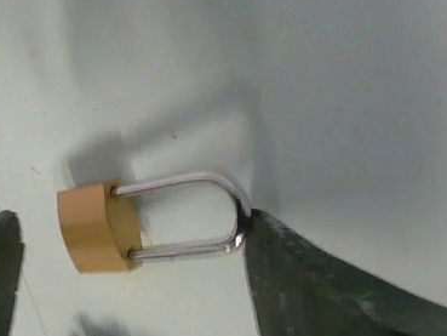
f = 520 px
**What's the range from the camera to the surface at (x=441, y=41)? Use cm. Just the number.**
13.1

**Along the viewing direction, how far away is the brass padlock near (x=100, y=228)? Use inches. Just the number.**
6.5

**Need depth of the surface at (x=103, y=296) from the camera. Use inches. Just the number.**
7.6

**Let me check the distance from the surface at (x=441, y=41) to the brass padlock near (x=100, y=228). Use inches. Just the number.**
4.3

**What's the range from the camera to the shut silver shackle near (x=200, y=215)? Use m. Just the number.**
0.168

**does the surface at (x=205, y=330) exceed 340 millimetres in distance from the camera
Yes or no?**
No.

